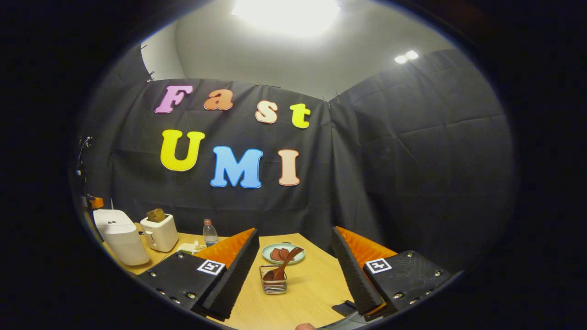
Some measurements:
Looking through the camera, pixel [347, 219] is about 35 inches away.
The distance from pixel [223, 162] to pixel [196, 148] is 9 inches.
Between pixel [223, 162] and pixel [310, 78], the one more in the foreground is pixel [223, 162].
The range from the camera to pixel [392, 232] is 24 inches.
Seen from the camera, pixel [313, 199] lies at a depth of 44 inches.
The distance between the camera and pixel [322, 96] comes out to 63 inches.
